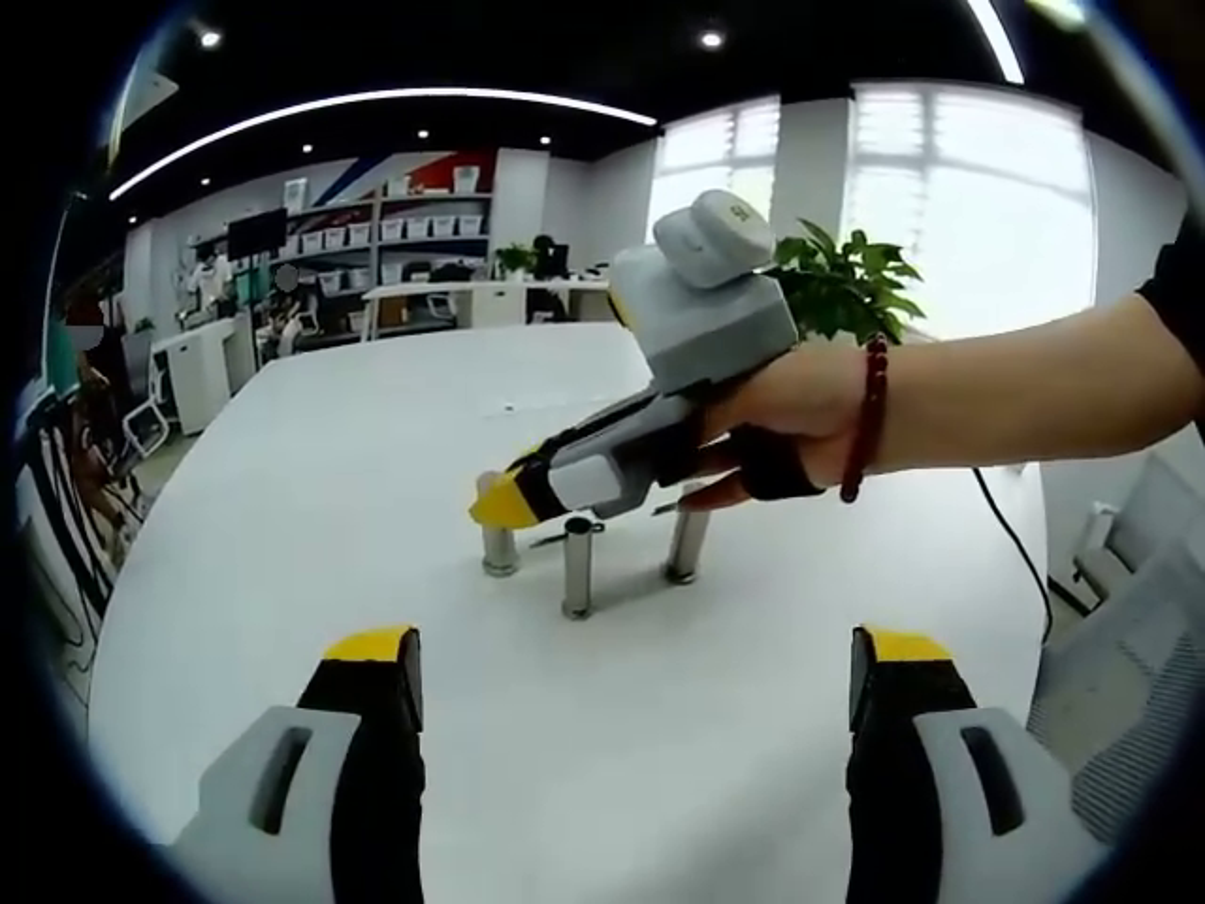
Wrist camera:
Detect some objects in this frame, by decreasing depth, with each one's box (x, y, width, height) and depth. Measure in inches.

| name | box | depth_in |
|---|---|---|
| white storage bin | [454, 166, 26, 28] | 152.8 |
| white storage bin | [380, 218, 25, 23] | 142.4 |
| green potted plant | [495, 243, 42, 36] | 116.6 |
| white desk | [362, 279, 246, 62] | 100.9 |
| green potted plant | [766, 218, 158, 127] | 25.1 |
| silver metal cylinder | [476, 471, 44, 107] | 9.0 |
| silver metal cylinder | [663, 510, 47, 74] | 9.0 |
| silver metal cylinder | [561, 516, 32, 104] | 7.3 |

